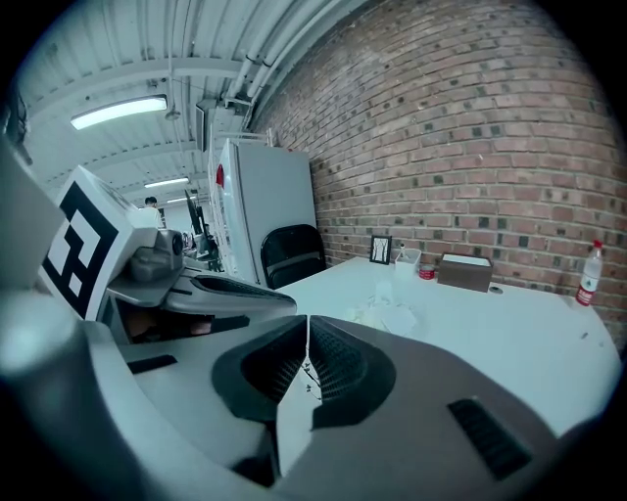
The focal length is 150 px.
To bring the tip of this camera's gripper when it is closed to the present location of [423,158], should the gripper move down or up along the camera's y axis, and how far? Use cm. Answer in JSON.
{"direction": "up", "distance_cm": 43.5}

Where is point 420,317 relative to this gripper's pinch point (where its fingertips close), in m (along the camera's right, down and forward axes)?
(0.314, 0.150, 0.231)

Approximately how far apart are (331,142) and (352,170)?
271 millimetres

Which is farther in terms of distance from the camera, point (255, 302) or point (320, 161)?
point (320, 161)

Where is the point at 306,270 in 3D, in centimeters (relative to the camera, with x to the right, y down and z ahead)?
(-3.9, 16.4, 96.9)

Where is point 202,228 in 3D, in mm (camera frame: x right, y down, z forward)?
(-2021, -322, 2354)

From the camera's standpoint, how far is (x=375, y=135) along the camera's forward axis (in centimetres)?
63.0

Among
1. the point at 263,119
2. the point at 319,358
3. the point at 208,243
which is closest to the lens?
the point at 319,358

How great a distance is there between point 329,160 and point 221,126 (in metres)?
2.053

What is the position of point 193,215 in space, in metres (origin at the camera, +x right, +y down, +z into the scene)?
(-1.917, -0.489, 1.994)

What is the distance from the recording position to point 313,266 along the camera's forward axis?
1.006 m

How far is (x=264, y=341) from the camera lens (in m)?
0.065

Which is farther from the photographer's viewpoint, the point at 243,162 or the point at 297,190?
the point at 297,190

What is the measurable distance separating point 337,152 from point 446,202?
2.250 feet

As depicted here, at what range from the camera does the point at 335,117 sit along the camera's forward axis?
0.775 metres

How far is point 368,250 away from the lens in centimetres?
84.9

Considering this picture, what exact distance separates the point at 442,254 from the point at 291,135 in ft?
4.751

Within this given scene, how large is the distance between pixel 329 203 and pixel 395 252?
55.0cm

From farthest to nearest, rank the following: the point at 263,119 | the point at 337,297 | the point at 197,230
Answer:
the point at 197,230, the point at 263,119, the point at 337,297

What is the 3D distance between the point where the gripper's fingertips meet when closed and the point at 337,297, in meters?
0.443

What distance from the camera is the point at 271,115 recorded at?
53.24 inches

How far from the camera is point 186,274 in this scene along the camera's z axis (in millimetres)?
97

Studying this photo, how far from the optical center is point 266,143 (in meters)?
1.365

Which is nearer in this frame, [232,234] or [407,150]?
[407,150]

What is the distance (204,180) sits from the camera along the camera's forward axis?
333.5 centimetres

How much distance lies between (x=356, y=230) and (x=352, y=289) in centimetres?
43.8

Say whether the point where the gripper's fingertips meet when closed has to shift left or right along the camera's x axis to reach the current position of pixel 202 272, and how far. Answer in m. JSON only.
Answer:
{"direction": "left", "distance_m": 0.091}
